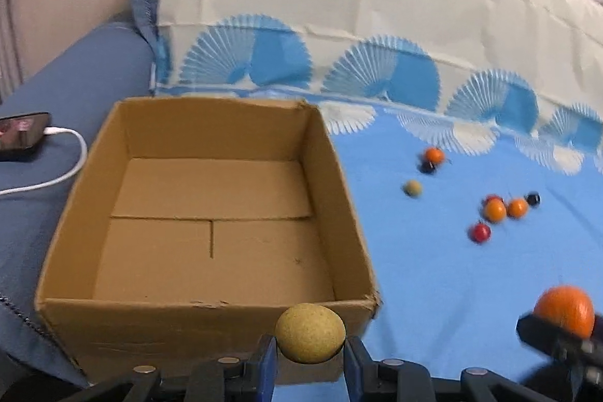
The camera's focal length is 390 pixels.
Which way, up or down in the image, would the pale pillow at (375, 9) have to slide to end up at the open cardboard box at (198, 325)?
Down.
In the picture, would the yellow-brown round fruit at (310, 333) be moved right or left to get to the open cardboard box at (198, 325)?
Left.
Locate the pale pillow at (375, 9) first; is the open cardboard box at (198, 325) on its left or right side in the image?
Left.
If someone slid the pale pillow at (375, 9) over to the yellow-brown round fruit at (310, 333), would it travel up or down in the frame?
Down.
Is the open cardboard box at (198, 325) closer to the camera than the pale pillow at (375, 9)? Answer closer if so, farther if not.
Closer.
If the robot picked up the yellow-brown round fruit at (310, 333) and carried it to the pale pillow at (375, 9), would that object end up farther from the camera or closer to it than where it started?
Farther.
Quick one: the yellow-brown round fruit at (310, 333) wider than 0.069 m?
No.
